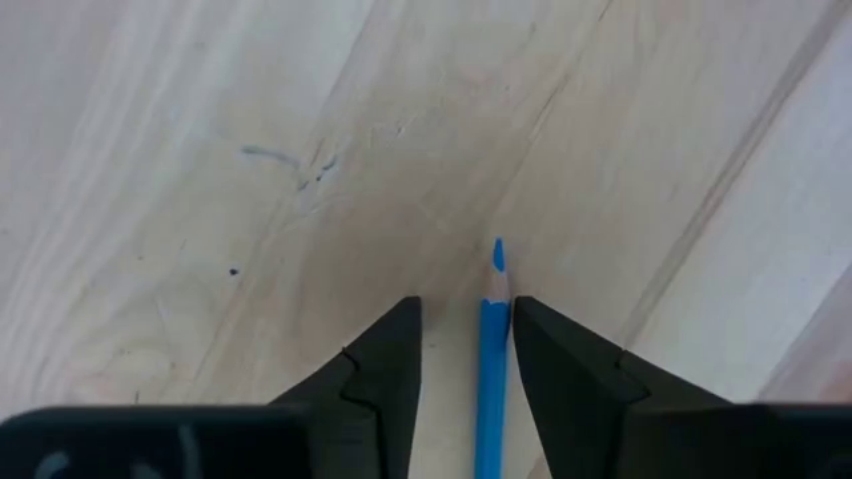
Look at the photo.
To line the gripper up with the blue pencil, it needs to move 0.007 m to the right.
